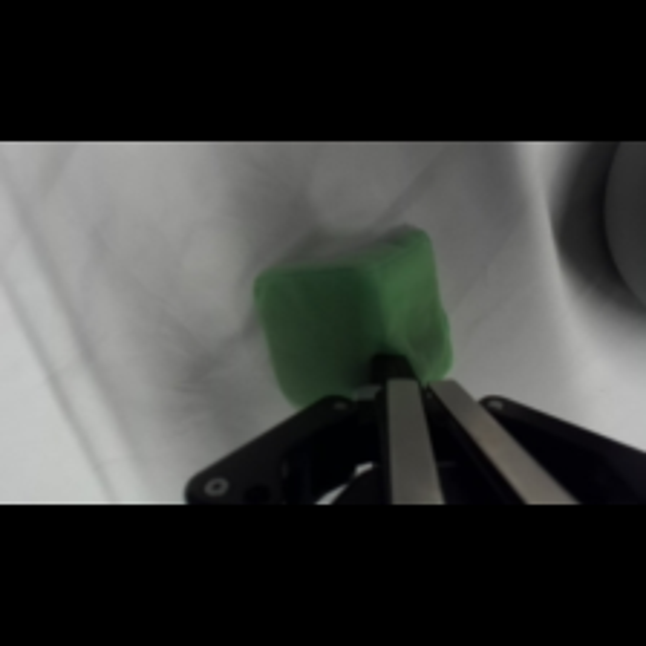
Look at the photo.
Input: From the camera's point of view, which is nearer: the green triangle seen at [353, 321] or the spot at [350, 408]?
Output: The spot at [350, 408].
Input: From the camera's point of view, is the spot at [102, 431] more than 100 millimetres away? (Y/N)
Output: Y.
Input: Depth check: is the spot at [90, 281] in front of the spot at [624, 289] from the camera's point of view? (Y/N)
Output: Y.
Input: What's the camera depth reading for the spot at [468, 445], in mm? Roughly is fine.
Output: 89 millimetres.
